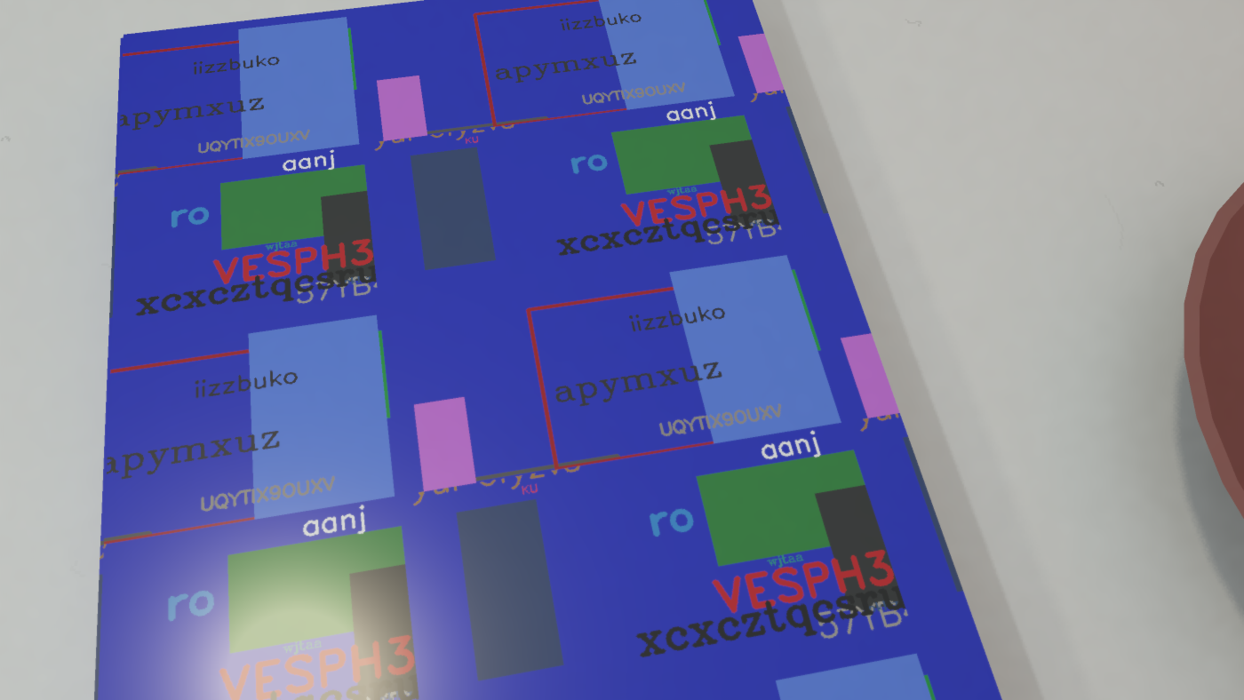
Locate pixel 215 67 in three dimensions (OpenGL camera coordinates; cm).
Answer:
(-9.5, 6.6, -26.6)

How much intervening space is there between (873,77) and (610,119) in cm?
7.6

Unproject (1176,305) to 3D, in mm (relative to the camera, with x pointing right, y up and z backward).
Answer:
(126, 10, -259)

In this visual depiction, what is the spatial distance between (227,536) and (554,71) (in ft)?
0.424

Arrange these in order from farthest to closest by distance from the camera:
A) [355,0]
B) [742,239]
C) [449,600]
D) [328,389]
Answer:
[355,0]
[742,239]
[328,389]
[449,600]

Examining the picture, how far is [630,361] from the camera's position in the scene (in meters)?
0.229

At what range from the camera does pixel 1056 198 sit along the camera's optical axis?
0.274 m

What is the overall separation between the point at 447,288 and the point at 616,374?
4.0cm

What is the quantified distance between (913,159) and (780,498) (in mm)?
107

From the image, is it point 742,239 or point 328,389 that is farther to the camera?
point 742,239

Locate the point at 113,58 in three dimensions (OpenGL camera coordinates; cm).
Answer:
(-12.9, 7.4, -29.0)

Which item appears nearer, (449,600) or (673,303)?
(449,600)

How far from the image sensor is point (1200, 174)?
279mm

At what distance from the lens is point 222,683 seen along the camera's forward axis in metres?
0.194

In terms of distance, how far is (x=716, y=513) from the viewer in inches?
8.36

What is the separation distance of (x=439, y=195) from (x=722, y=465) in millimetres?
87

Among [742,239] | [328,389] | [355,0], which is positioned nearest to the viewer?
[328,389]

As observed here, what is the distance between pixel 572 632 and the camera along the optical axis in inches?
7.88

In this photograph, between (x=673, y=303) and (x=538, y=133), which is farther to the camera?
(x=538, y=133)

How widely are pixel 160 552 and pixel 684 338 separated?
0.350 ft

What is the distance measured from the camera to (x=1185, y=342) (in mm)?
225

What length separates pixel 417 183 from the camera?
0.250 m

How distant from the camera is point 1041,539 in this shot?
0.752 feet
